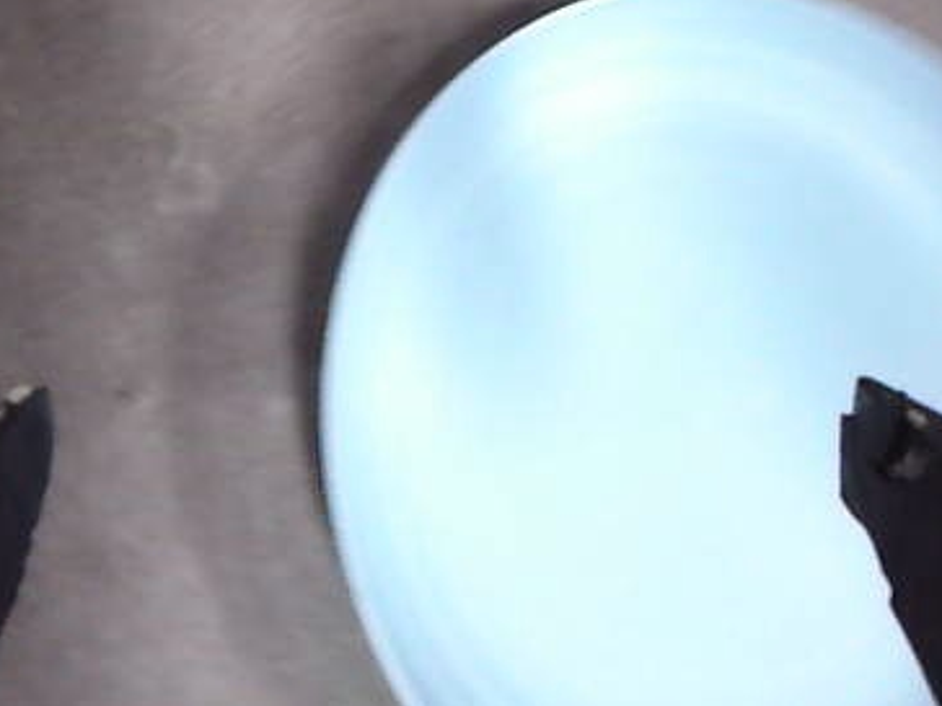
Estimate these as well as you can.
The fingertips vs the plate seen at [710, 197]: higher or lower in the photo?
Lower.

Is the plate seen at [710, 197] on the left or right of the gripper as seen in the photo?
Right.

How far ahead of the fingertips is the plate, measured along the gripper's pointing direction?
6.1 inches.

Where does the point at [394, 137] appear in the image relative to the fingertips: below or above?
Above.

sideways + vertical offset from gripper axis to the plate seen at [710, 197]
2.5 inches to the right, 1.3 inches down.

